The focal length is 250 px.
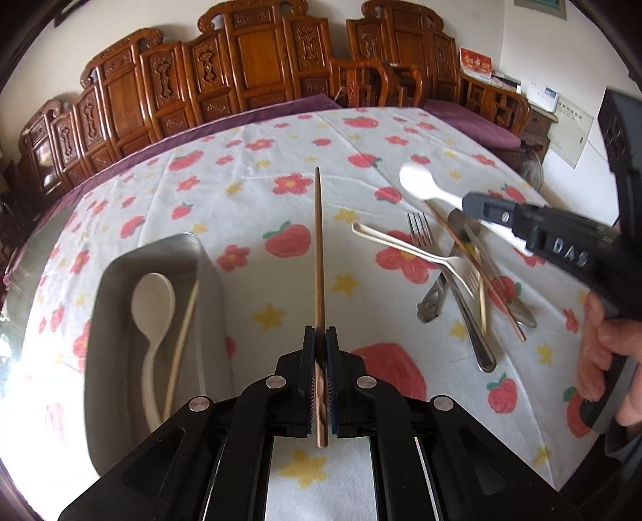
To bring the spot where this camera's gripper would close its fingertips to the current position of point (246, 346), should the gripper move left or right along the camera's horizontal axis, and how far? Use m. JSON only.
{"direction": "left", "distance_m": 0.061}

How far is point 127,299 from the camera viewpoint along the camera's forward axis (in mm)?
201

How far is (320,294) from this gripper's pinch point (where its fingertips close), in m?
0.027

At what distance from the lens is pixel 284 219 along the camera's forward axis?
10.96 inches

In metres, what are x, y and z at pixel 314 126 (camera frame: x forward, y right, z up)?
(0.455, -0.013, 0.308)

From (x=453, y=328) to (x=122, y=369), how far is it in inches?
12.13

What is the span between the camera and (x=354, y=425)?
0.214 feet

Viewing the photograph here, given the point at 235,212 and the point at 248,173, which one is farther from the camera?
the point at 248,173

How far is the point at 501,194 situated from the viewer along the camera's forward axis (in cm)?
30.7

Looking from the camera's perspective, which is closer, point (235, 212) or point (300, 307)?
point (300, 307)

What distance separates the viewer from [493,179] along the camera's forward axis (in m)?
0.334

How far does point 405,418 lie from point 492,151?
3.696ft

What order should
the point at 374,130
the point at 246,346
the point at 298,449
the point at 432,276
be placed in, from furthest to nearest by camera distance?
the point at 374,130, the point at 432,276, the point at 246,346, the point at 298,449

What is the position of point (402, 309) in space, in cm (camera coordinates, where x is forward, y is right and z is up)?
(20.4, 7.0, -3.2)

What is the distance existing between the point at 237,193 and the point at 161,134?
1.044 metres

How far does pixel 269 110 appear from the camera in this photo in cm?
88.4

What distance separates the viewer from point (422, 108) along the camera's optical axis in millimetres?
642

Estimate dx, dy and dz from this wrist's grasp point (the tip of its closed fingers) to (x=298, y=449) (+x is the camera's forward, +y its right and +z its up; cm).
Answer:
(1.1, -1.5, -8.9)

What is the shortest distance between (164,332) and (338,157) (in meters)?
0.342

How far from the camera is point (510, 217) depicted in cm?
11.7

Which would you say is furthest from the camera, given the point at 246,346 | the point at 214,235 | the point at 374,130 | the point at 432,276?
the point at 374,130

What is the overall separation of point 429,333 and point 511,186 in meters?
0.354

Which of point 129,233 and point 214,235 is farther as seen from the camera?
point 129,233

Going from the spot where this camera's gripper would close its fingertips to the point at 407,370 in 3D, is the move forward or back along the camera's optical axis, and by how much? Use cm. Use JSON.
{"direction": "forward", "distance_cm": 4.1}

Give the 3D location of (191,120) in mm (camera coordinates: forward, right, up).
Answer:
(897, -615, 730)

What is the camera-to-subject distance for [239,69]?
0.804 meters

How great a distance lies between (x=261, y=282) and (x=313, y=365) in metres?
0.149
